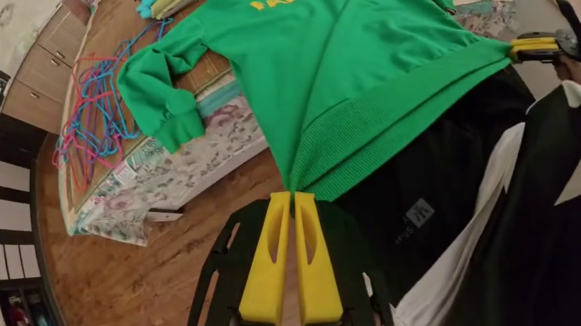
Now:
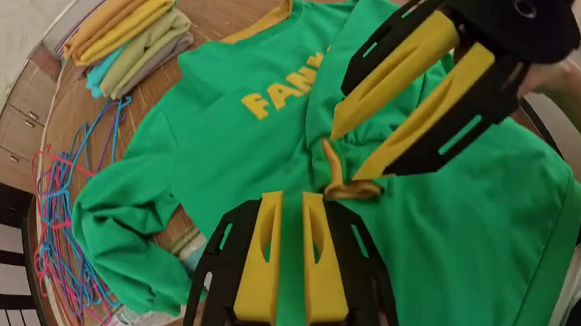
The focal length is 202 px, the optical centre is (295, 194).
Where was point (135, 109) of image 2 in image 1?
[169, 21]
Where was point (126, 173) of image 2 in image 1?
[164, 44]
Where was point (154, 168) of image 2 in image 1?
[185, 40]
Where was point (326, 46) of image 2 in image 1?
out of view
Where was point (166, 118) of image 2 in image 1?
[196, 19]
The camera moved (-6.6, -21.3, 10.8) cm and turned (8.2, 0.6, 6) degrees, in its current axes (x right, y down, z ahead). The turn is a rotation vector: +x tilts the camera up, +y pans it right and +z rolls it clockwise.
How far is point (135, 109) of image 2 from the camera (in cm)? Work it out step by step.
Match in image 1: (169, 21)
Lens distortion: too large to triangulate
Depth by eye: about 32.8 cm
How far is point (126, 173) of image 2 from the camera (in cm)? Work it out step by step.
Match in image 1: (164, 44)
Lens distortion: too large to triangulate
Depth by eye: about 23.3 cm
